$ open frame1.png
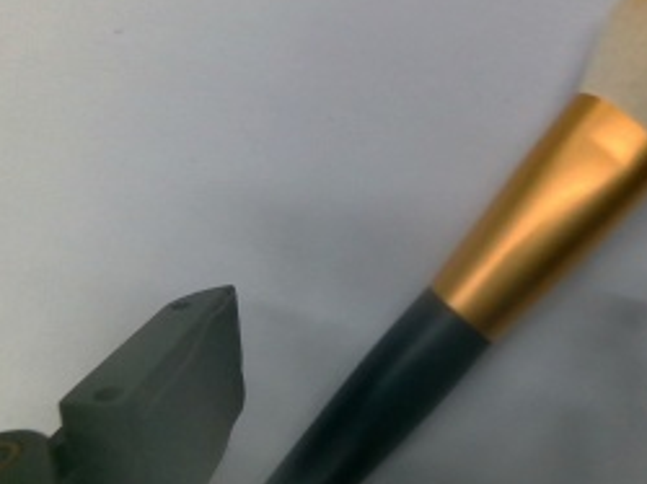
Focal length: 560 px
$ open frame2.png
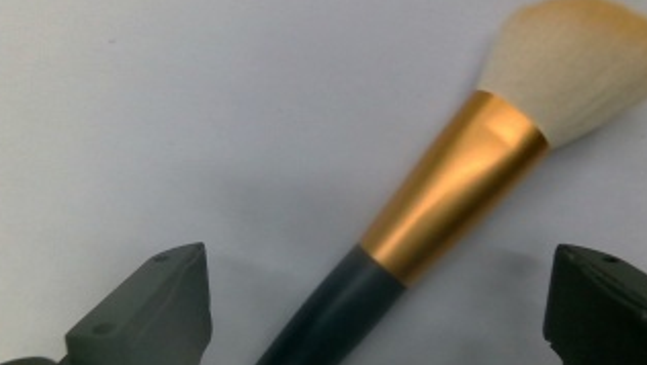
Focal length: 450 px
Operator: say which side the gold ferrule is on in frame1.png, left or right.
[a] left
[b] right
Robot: b
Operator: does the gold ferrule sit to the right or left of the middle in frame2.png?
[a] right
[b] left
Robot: a
